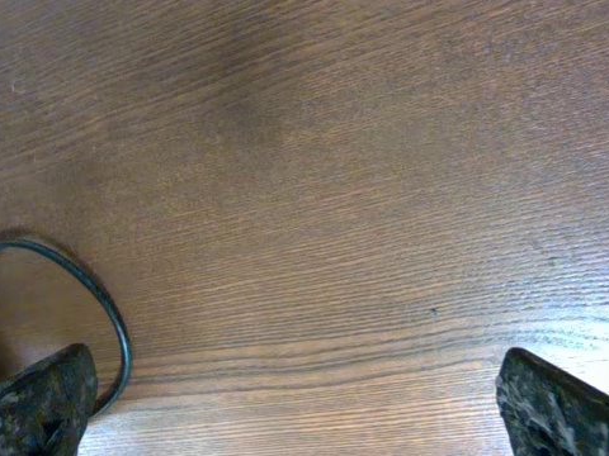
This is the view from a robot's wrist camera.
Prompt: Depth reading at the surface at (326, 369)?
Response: 238 mm.

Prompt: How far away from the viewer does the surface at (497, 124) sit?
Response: 200 mm.

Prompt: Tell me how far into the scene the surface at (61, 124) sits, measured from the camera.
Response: 251 mm.

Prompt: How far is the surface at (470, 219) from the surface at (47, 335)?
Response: 280 mm.

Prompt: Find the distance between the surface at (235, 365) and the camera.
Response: 250 mm.

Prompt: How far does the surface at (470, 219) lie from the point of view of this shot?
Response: 209 mm.

